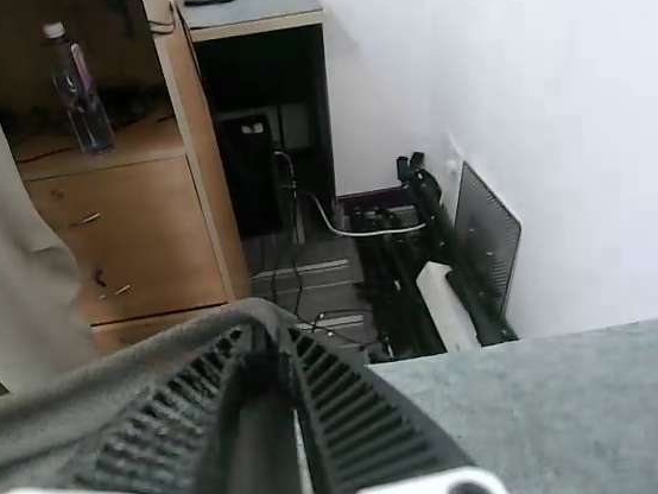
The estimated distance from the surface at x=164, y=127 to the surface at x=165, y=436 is 103.2 centimetres.
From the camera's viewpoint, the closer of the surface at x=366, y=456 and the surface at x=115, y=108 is the surface at x=366, y=456.
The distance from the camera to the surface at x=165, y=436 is 8.9 centimetres.
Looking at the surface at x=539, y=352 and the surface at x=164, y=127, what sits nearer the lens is the surface at x=539, y=352.
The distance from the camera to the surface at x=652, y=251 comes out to 62.5 centimetres.
